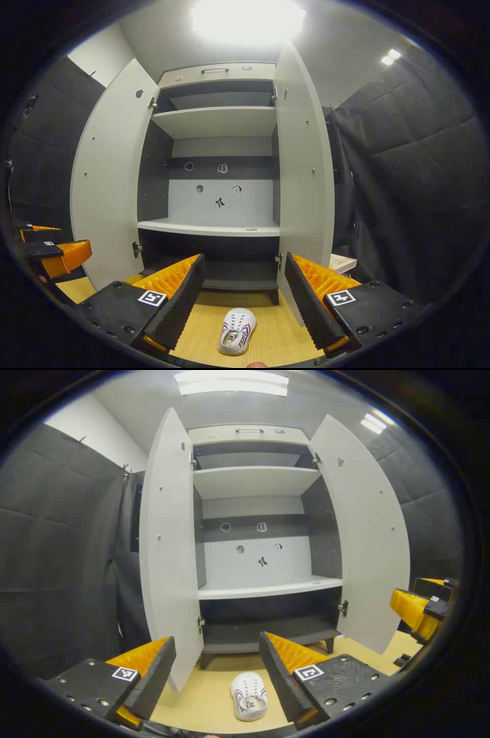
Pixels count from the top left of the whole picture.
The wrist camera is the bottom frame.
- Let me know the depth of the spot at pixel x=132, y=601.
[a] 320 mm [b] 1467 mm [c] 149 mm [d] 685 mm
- d
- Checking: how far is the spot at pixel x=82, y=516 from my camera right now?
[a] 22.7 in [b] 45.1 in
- a
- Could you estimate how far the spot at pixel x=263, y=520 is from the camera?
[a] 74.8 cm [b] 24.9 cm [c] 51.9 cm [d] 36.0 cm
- a
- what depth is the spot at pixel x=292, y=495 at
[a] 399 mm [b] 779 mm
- b
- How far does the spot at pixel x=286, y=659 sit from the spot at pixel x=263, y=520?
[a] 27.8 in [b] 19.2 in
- a
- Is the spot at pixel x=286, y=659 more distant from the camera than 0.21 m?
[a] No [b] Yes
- a
